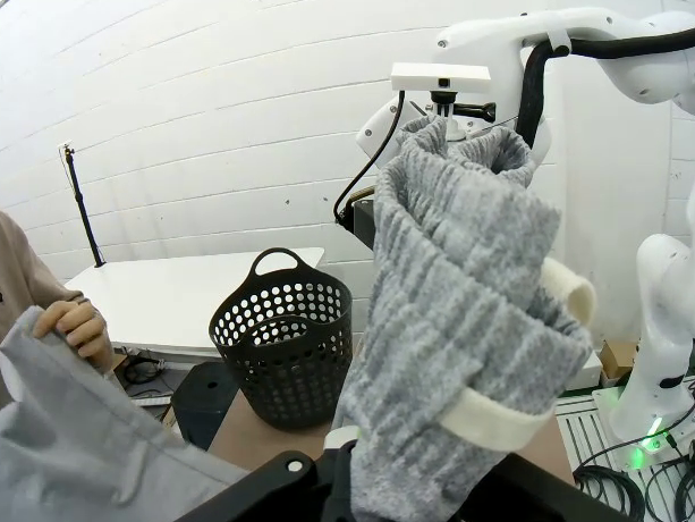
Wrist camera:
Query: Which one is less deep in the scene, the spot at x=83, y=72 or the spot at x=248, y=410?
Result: The spot at x=248, y=410
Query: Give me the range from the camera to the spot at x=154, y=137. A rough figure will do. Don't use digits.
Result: Six feet
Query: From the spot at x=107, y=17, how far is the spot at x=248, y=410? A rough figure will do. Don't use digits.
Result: Seven feet
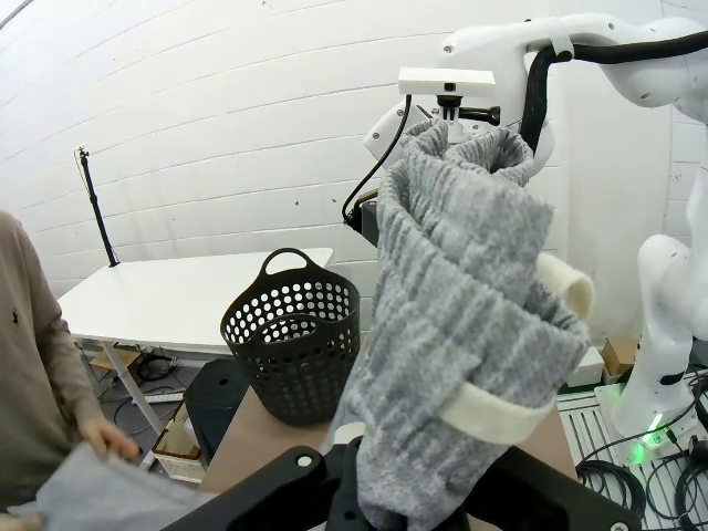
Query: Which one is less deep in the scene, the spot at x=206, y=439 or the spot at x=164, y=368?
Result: The spot at x=206, y=439
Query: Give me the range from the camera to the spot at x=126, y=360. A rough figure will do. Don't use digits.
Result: Eight feet
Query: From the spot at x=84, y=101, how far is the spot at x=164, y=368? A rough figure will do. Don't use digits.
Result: Six feet
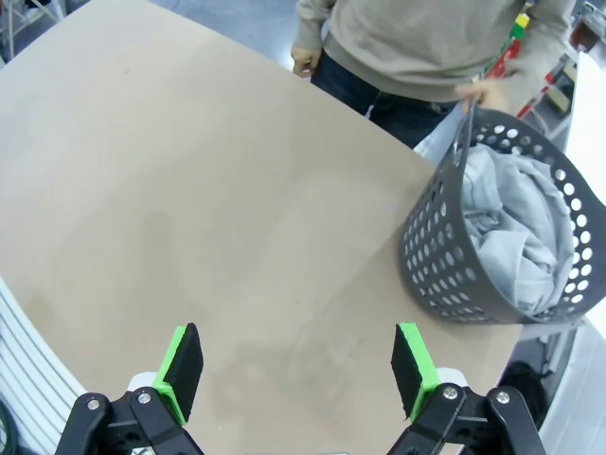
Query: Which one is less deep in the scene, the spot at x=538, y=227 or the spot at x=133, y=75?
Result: The spot at x=538, y=227
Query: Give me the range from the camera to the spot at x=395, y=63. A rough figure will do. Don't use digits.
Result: Two feet
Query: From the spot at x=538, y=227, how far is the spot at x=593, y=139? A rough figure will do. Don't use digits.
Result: Two feet
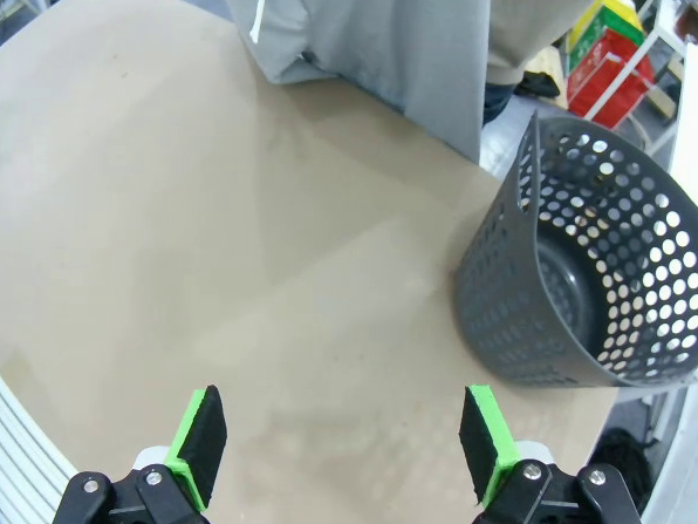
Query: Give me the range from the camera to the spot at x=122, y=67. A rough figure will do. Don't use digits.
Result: Two feet
